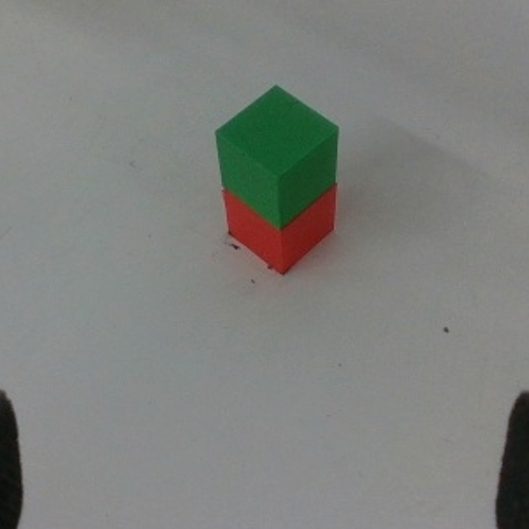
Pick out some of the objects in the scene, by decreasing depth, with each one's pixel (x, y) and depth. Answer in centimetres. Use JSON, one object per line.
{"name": "red cube", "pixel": [282, 248], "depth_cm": 48.0}
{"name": "green cube", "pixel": [278, 155], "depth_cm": 43.0}

